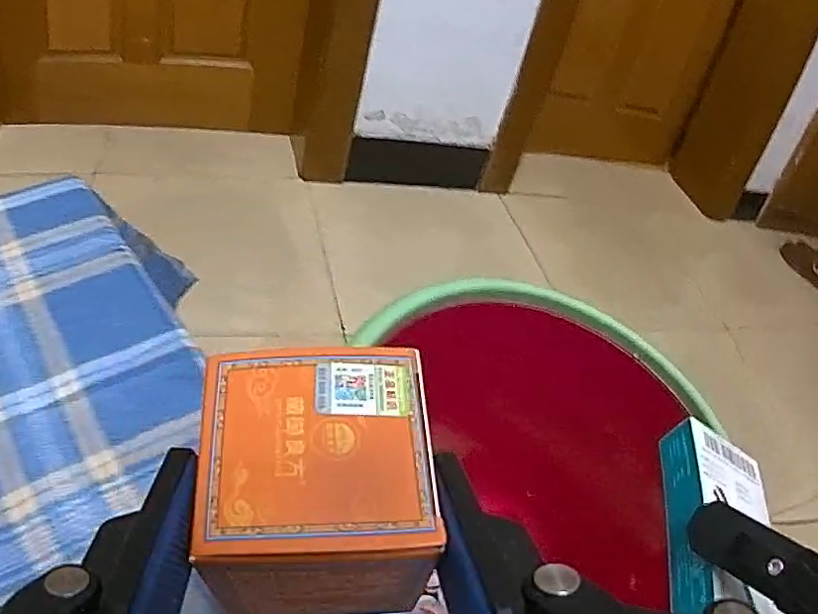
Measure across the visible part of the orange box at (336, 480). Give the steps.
True size: about 4.1 cm
Edges: (197, 487), (433, 476)
Size in the image = sqrt((433 - 197)^2 + (487 - 476)^2) = 236 px
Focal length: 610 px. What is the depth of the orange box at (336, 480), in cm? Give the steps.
Distance from the camera = focal length * true size / size in the image = 610 * 4.1 / 236 = 10.6 cm
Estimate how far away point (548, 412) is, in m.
0.417
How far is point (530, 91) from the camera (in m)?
1.299
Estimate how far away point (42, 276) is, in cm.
29.8
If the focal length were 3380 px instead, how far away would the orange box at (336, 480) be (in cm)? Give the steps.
Distance from the camera = focal length * true size / size in the image = 3380 * 4.1 / 236 = 58.7 cm
